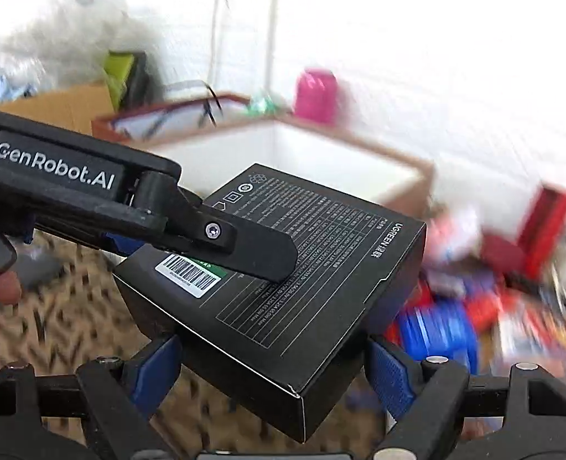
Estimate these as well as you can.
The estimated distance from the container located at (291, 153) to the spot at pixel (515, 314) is 15.1 inches.
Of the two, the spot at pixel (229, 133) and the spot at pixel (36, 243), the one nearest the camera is the spot at pixel (36, 243).
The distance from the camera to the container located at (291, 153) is 23.9 inches.
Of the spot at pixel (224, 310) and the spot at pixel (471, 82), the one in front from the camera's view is the spot at pixel (224, 310).
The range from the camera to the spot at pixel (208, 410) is 11.3 inches.
